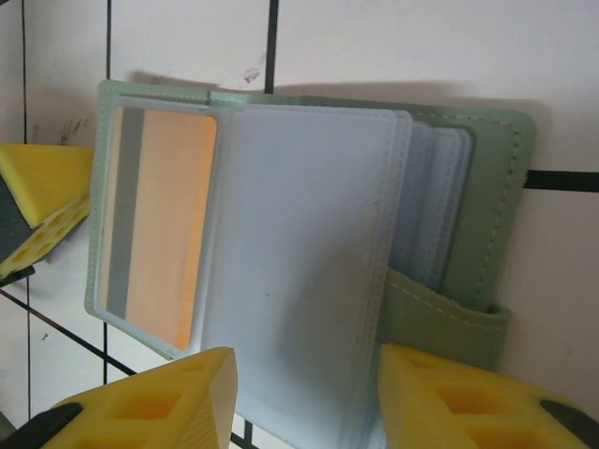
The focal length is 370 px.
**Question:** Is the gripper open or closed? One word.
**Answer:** Open

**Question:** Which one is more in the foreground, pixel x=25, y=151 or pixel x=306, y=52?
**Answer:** pixel x=306, y=52

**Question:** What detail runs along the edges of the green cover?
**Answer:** A line of stitching runs along its edges.

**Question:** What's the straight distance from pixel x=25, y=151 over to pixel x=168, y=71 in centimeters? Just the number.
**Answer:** 6.7

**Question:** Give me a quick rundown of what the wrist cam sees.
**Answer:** A green wallet or card holder lies open on a white surface marked with black lines, with clear or frosted plastic sleeves inside. A tan-orange card with a grey stripe sits in the left sleeve. Yellow gripper fingers show at the bottom edge, and another yellow and black object is at the left.

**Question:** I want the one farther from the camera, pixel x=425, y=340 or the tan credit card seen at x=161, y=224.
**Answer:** tan credit card seen at x=161, y=224

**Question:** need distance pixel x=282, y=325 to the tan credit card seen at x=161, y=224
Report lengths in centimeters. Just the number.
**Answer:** 6.4

